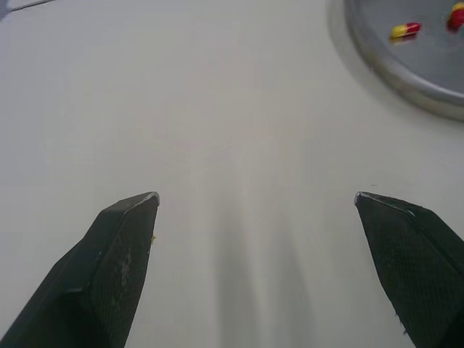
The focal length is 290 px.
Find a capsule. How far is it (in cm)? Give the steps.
Location: (408, 29)
Opposite edges: (391, 32), (420, 27)
Size in pixels = sqrt((420 - 391)**2 + (32 - 27)**2) = 29 px
True size ~ 1.9 cm
Depth = focal length * true size / size in pixels = 290 * 1.9 / 29 = 19.0 cm
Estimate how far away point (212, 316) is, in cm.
13.8
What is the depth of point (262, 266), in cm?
14.4
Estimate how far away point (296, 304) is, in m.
0.133
